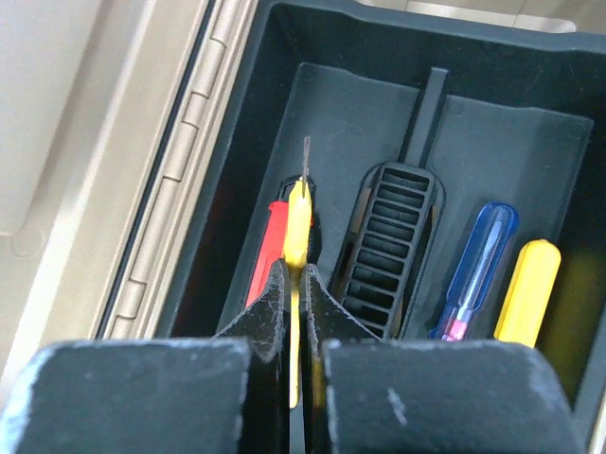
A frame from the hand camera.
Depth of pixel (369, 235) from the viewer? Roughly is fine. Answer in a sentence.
Pixel (369, 235) lies at roughly 7 inches from the camera.

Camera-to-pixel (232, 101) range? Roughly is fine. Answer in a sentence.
In this image, the depth of pixel (232, 101) is roughly 8 inches.

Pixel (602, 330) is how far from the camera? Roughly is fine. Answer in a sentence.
By my estimate, pixel (602, 330) is 6 inches from the camera.

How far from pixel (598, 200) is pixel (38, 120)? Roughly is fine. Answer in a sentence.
The direct distance between pixel (38, 120) and pixel (598, 200) works out to 10 inches.

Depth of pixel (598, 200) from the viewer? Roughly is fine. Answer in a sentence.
The depth of pixel (598, 200) is 7 inches.

